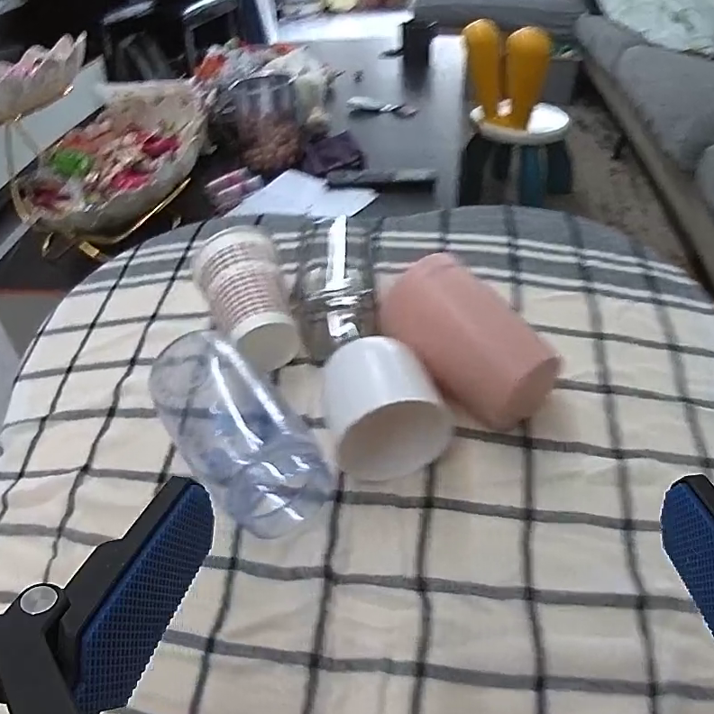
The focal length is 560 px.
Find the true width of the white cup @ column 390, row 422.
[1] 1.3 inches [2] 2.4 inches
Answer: 2
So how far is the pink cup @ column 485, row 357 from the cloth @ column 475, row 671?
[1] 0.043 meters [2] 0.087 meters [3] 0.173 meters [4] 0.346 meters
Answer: 3
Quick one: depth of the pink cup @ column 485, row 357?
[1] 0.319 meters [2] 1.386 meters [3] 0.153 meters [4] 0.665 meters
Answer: 1
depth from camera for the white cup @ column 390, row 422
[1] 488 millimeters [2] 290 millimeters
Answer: 2
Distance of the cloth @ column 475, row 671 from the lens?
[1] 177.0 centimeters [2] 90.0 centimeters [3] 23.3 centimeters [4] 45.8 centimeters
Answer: 3
